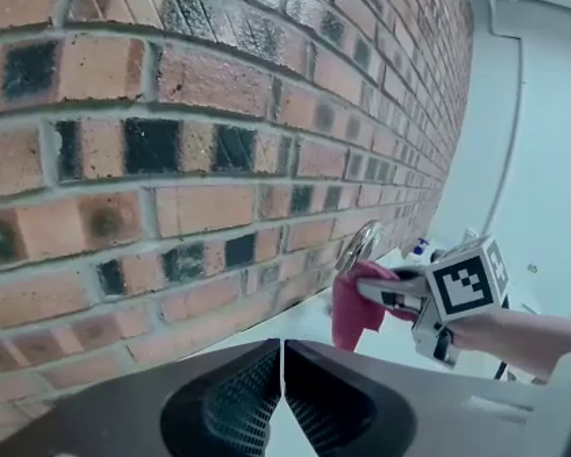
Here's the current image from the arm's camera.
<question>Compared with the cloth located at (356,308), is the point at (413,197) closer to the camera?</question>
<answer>no</answer>
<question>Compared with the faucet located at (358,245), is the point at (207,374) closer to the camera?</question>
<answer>yes</answer>
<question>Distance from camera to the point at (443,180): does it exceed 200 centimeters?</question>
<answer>no</answer>
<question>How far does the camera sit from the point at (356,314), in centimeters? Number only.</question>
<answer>29.0</answer>
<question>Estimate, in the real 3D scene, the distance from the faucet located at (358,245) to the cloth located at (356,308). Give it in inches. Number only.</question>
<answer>3.9</answer>
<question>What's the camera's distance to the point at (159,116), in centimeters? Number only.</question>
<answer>14.0</answer>
